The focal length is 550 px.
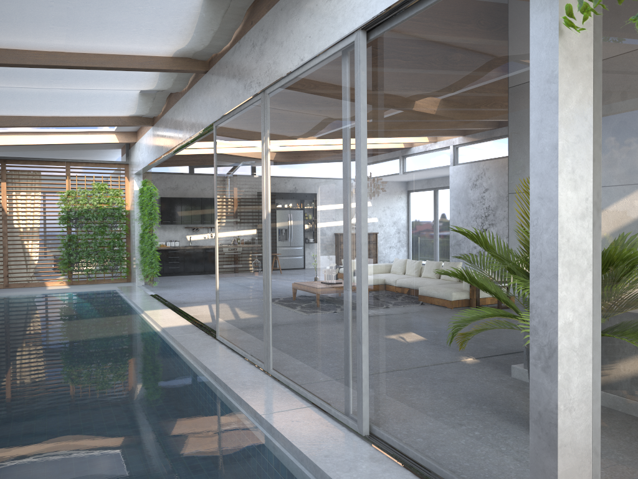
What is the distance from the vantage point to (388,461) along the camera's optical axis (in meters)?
3.35

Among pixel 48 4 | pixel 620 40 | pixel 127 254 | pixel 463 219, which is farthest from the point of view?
pixel 127 254

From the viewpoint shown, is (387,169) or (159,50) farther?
(159,50)

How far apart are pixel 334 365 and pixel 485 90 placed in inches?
89.0

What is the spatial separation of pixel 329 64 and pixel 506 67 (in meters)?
1.74

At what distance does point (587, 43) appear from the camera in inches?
91.2

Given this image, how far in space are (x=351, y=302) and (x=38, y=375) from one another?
12.0 feet

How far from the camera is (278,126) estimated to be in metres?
5.02

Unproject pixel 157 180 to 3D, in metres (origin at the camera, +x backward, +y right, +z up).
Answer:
(-16.36, -4.77, 1.74)

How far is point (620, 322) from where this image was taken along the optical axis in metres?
2.53

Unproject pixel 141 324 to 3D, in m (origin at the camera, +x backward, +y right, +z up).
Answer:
(-8.53, -2.74, -1.30)

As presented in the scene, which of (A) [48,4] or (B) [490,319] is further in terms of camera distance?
(A) [48,4]

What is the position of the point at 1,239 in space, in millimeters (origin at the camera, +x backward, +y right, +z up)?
(-13582, -7803, 8)

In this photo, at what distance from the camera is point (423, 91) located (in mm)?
3210

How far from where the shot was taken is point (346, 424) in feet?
12.9

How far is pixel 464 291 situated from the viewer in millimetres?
2923

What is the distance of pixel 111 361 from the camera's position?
617cm

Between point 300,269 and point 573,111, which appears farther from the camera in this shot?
point 300,269

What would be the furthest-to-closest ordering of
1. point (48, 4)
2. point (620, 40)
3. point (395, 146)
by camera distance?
point (48, 4), point (395, 146), point (620, 40)

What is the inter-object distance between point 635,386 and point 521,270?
2.50ft

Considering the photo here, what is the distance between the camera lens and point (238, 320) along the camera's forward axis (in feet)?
20.3

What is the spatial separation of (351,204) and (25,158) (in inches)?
474

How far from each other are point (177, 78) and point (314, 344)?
513 cm
